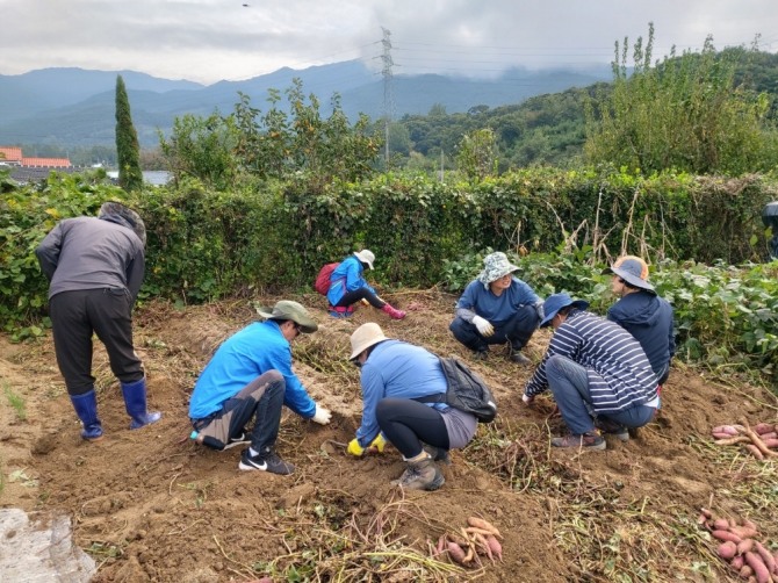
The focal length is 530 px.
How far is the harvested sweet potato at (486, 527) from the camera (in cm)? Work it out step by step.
Opposite edges: (466, 520), (500, 533)
True size: about 18.5 cm
Size in pixels = sqrt((500 - 466)^2 + (533 - 520)^2) = 36 px
Depth = focal length * true size / size in pixels = 530 * 18.5 / 36 = 272.4 cm
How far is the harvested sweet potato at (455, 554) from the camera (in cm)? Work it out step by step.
Opposite edges: (447, 543), (464, 560)
True size: about 11.5 cm
Size in pixels = sqrt((464 - 447)^2 + (560 - 543)^2) = 24 px
Depth = focal length * true size / size in pixels = 530 * 11.5 / 24 = 254.0 cm
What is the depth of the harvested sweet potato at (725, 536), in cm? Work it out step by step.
Opposite edges: (711, 533), (742, 539)
True size: about 17.1 cm
Size in pixels = sqrt((742 - 711)^2 + (539 - 533)^2) = 32 px
Depth = focal length * true size / size in pixels = 530 * 17.1 / 32 = 283.2 cm
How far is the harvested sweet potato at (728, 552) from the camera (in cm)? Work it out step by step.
Opposite edges: (727, 540), (727, 561)
True size: about 11.3 cm
Size in pixels = 561 - 540 = 21 px
Depth = focal length * true size / size in pixels = 530 * 11.3 / 21 = 285.2 cm
